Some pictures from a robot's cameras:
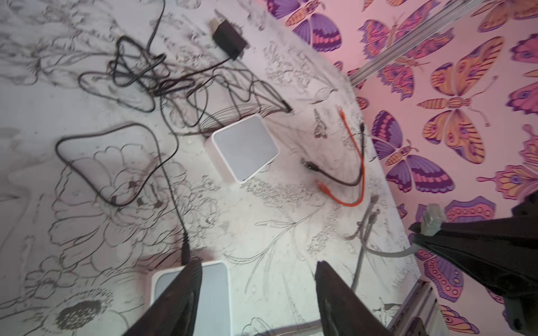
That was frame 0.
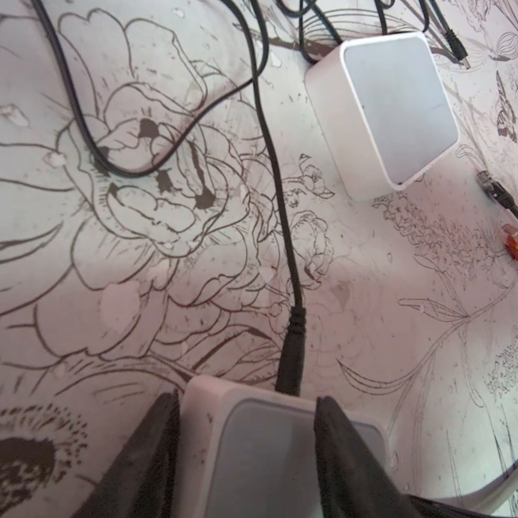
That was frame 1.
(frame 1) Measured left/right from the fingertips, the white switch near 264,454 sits 0.5 centimeters right.
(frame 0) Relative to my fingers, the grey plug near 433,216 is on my right.
